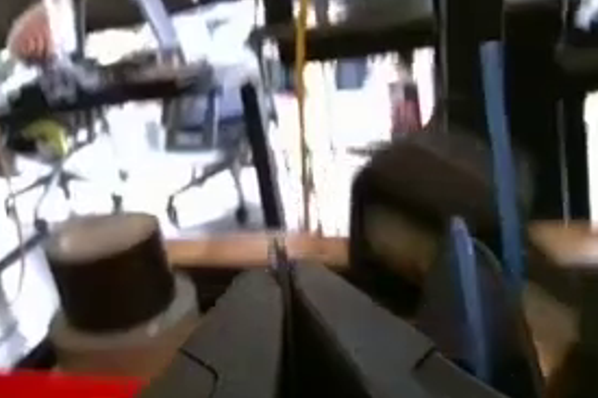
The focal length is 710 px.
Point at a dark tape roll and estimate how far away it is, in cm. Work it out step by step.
Location: (107, 262)
Edges: (56, 285), (166, 257)
Size in the image = sqrt((166 - 56)^2 + (285 - 257)^2) = 114 px
Real size ≈ 9.7 cm
Depth = focal length * real size / size in the image = 710 * 9.7 / 114 = 60.4 cm
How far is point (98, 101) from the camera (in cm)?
219.3
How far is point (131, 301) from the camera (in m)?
0.591
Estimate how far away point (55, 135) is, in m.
3.493
